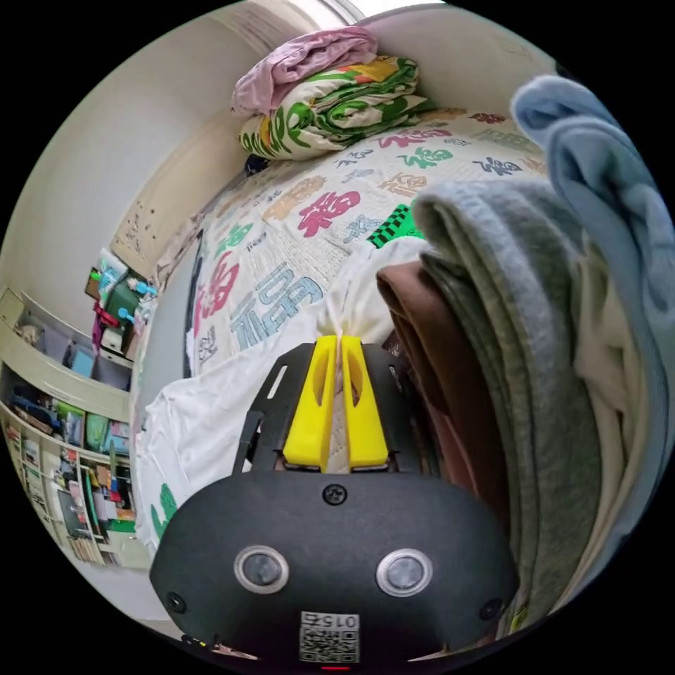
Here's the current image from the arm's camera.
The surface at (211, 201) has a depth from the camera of 138.5 cm.
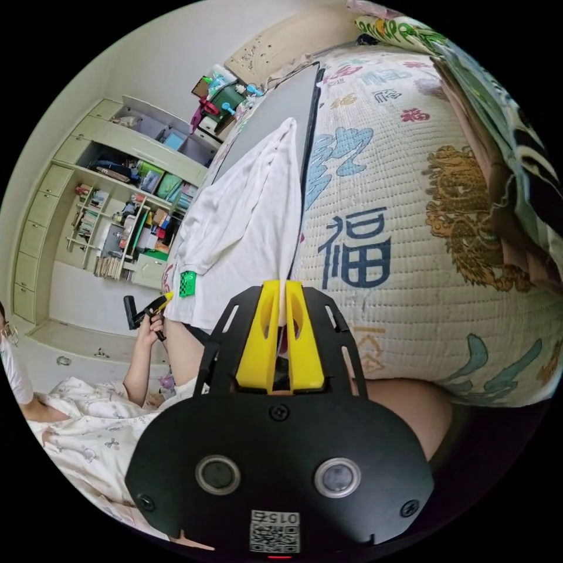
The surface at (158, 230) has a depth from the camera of 246.1 cm.
